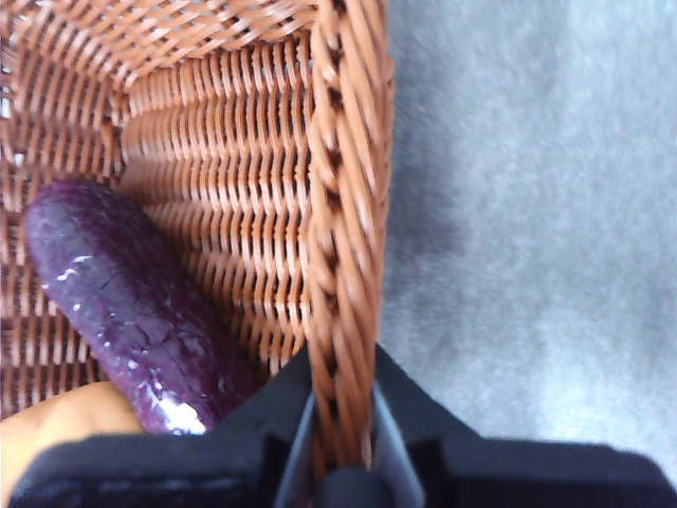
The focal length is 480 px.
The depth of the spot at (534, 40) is 15.8 cm.
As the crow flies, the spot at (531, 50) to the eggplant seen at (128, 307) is 15.7 cm.
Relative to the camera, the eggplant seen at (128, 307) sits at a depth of 15.6 cm.
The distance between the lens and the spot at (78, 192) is 17.6 cm.
